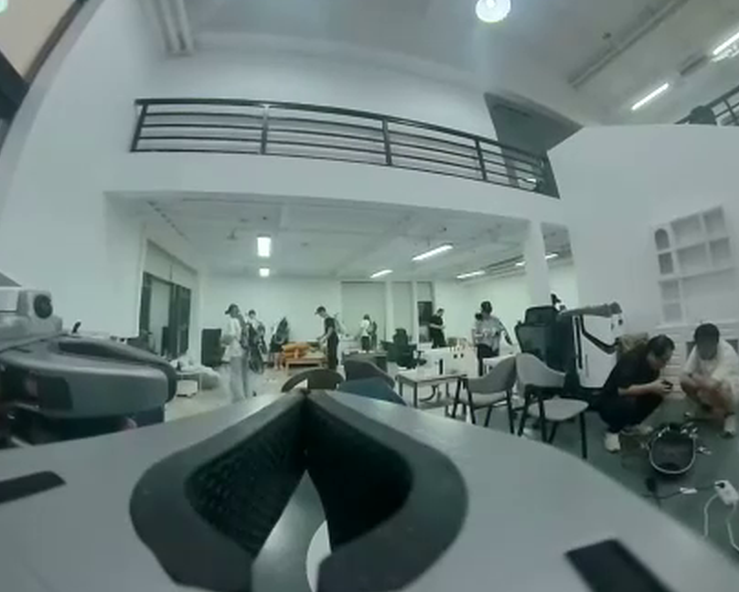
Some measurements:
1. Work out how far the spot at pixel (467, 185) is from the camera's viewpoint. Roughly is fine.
12 feet.
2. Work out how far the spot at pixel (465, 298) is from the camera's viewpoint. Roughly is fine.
25 feet.
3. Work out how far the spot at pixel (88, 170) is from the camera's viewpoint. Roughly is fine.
6 feet.
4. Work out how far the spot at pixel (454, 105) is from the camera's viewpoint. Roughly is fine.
14 feet.
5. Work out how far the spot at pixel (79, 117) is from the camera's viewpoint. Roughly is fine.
4 feet.
